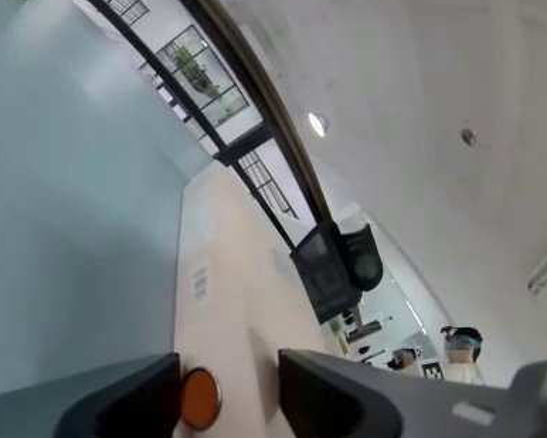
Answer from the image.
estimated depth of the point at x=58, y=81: 0.12m.
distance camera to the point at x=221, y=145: 0.68m.
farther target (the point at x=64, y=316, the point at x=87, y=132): The point at x=87, y=132.
